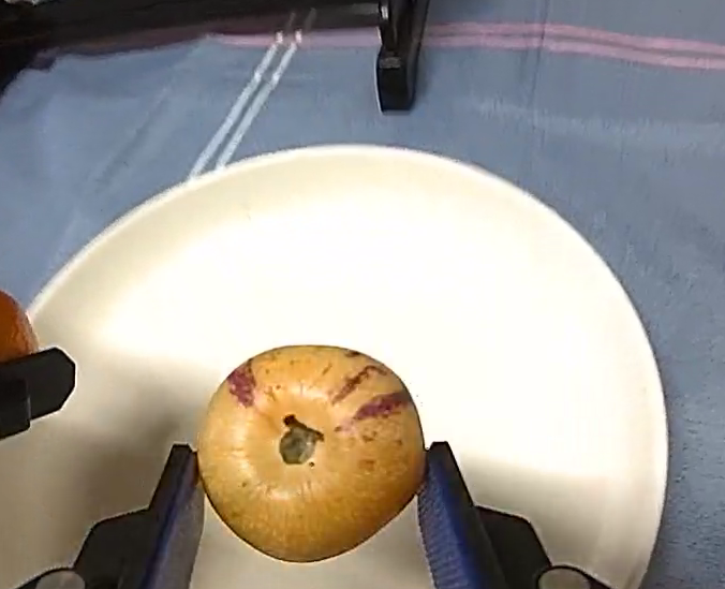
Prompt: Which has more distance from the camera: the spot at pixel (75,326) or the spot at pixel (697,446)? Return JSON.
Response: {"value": "spot at pixel (75,326)"}

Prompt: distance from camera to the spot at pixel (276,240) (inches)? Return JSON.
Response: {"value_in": 11.3}

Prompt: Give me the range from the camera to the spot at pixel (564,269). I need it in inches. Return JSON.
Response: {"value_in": 9.2}

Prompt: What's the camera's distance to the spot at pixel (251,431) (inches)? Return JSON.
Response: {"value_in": 4.1}

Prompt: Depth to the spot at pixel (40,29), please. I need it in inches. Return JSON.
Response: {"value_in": 17.3}

